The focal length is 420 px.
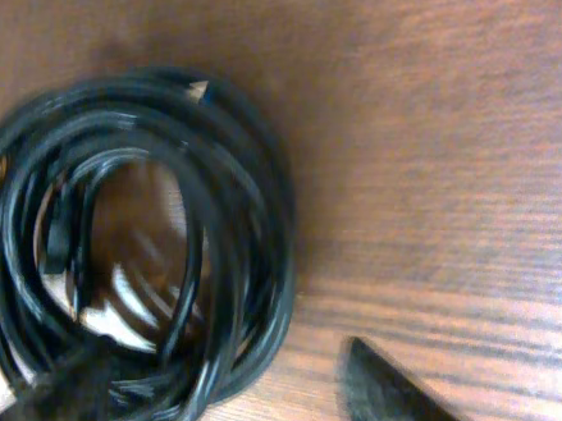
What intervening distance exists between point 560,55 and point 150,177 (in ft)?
0.391

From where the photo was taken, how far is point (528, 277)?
113mm

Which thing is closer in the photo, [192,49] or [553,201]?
[553,201]

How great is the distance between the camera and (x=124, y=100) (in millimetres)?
106

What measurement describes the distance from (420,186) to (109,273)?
0.122 m

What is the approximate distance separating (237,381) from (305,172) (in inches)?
2.70

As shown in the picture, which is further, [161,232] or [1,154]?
[161,232]

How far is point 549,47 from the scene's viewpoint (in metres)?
0.099

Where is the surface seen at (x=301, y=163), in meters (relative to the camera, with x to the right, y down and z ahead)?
(0.006, -0.014, 0.125)

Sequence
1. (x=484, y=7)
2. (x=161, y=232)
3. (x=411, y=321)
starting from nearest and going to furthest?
(x=484, y=7)
(x=411, y=321)
(x=161, y=232)

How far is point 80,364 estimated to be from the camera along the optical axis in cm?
7.2

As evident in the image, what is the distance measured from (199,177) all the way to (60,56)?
9.0 centimetres

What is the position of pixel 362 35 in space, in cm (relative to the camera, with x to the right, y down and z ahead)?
(2.1, -4.5, 11.1)

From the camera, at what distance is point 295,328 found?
0.140 meters

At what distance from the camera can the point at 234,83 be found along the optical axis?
12.6 centimetres

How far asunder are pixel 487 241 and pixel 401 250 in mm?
21

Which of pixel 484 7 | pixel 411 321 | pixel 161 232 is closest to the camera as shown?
pixel 484 7

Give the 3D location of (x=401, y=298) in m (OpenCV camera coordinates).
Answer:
(0.034, 0.026, 0.125)

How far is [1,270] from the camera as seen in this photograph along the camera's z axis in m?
0.128

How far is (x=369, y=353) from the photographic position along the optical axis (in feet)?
0.277

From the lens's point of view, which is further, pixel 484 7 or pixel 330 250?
pixel 330 250

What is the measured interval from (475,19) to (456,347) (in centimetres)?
8.6

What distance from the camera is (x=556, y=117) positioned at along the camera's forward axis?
102 mm
